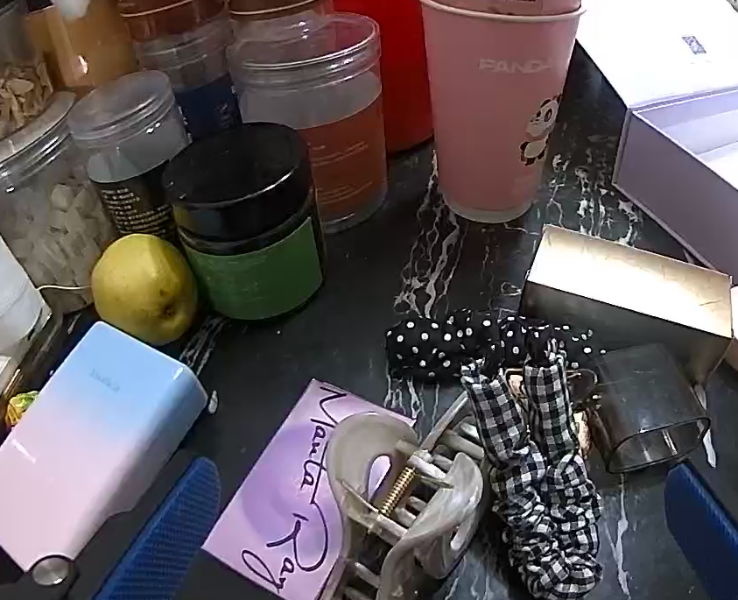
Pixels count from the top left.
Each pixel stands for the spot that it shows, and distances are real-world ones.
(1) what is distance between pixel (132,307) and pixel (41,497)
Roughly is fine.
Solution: about 10 centimetres
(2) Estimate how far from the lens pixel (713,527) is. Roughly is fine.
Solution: about 8 centimetres
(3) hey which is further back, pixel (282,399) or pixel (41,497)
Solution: pixel (282,399)
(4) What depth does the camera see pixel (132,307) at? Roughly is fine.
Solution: about 24 centimetres
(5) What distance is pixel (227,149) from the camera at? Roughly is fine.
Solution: about 25 centimetres
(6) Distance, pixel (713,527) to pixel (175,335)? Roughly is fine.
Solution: about 24 centimetres
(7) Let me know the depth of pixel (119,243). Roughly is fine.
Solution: about 25 centimetres
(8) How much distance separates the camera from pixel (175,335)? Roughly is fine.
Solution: about 26 centimetres
